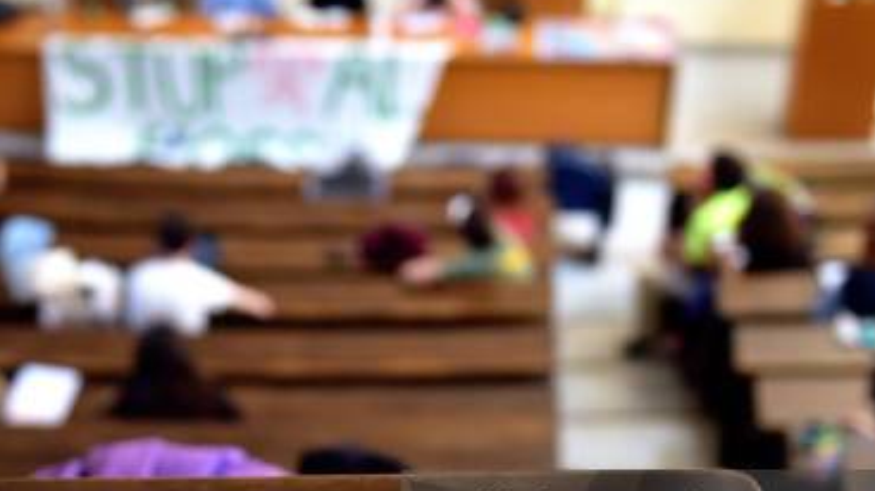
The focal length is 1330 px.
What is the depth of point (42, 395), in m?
4.246
